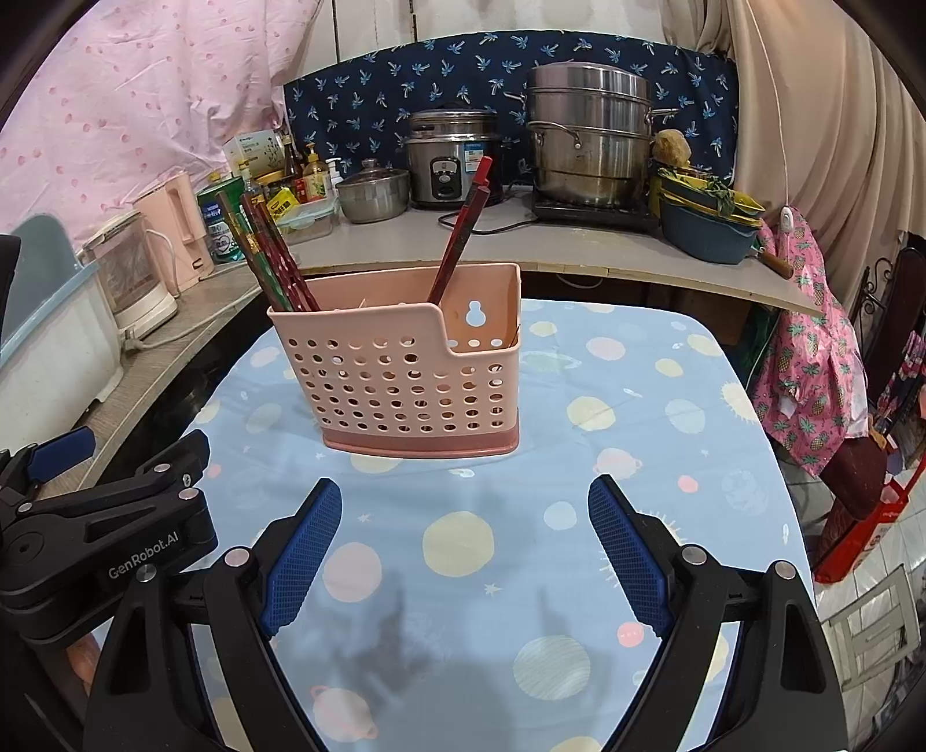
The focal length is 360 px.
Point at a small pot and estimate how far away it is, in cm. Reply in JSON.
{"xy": [374, 194], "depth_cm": 74.7}
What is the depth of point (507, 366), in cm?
25.3
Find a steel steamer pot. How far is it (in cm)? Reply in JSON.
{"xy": [590, 113], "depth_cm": 51.2}
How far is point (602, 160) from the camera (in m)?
0.573
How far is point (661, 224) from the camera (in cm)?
64.0
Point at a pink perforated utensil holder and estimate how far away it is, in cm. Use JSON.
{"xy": [397, 374], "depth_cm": 25.7}
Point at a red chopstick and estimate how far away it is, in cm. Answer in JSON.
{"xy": [470, 212], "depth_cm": 22.9}
